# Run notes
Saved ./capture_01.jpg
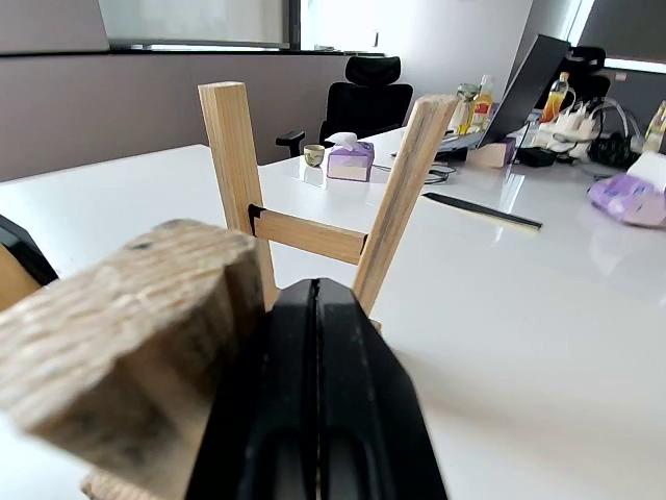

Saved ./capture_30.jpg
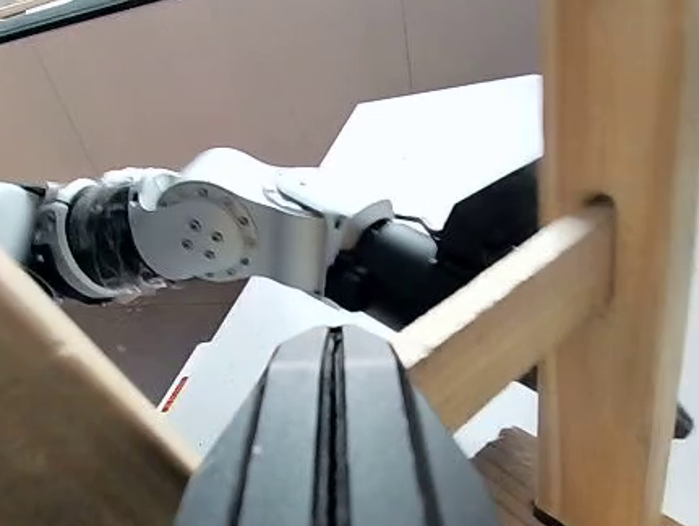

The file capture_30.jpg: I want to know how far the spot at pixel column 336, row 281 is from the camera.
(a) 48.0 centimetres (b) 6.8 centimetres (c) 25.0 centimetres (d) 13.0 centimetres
(c) 25.0 centimetres
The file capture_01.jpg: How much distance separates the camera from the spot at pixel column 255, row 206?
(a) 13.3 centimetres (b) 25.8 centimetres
(b) 25.8 centimetres
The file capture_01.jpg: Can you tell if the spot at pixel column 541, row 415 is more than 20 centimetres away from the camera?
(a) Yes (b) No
(a) Yes
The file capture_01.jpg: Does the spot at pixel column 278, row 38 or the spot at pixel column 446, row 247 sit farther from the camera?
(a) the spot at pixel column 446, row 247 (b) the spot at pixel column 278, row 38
(b) the spot at pixel column 278, row 38
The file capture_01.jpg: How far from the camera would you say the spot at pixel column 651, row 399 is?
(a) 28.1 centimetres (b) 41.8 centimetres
(a) 28.1 centimetres
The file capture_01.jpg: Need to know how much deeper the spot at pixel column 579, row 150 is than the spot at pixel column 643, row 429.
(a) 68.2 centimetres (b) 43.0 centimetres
(a) 68.2 centimetres
